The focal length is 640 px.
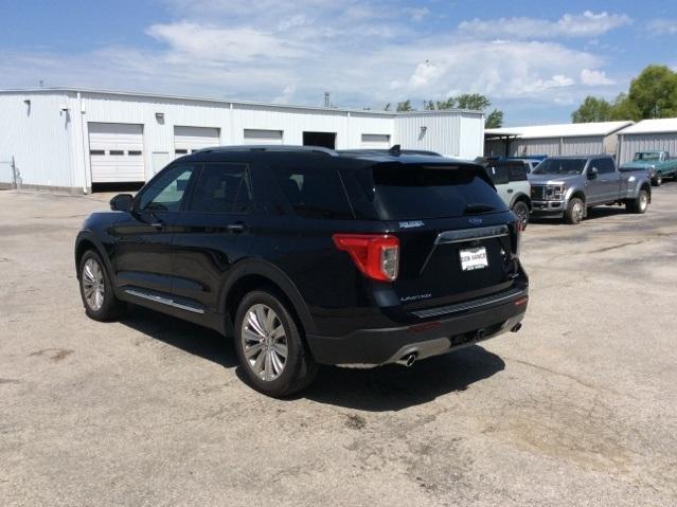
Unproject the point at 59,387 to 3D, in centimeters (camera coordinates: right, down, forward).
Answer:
(-212, 103, 487)

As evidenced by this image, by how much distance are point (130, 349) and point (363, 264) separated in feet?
9.41

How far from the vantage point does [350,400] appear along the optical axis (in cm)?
461

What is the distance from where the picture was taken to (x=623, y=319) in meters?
6.91

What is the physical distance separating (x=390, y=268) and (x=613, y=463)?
171 cm

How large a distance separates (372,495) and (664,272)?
317 inches

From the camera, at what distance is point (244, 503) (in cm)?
324

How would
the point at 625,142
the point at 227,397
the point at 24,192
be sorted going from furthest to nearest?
the point at 625,142 → the point at 24,192 → the point at 227,397

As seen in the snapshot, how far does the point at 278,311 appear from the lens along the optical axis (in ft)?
14.7

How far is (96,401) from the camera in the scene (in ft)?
15.0

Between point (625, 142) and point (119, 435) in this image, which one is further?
point (625, 142)

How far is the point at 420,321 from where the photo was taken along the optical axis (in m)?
4.06

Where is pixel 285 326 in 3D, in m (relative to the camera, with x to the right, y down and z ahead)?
(-0.37, 0.51, 4.44)

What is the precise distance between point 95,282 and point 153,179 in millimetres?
1505

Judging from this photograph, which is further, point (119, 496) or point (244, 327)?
point (244, 327)

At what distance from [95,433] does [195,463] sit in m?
0.82

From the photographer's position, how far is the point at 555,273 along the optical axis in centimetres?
963

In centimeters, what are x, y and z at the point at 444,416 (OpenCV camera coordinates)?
(72, 110, 432)

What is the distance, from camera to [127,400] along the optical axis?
182 inches

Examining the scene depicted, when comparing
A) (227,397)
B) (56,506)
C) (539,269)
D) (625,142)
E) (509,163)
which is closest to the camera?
(56,506)

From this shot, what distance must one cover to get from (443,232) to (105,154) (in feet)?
84.3

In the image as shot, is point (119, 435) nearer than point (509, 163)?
Yes

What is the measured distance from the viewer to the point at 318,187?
4.42 m
